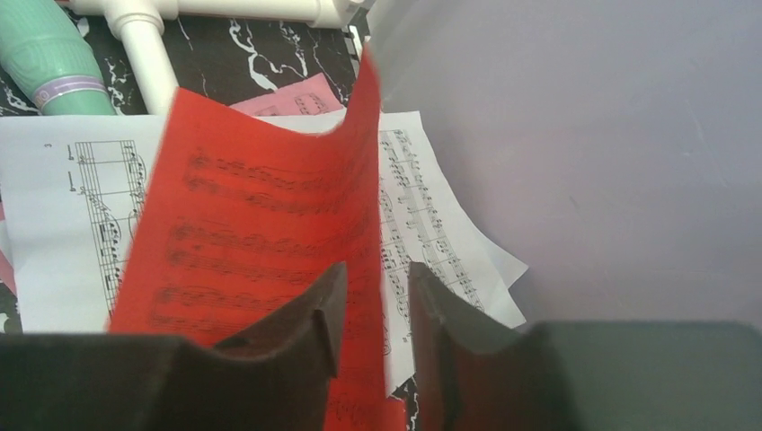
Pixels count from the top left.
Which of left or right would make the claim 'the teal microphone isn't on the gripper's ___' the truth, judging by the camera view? Right.
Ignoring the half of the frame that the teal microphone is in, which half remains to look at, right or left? Right.
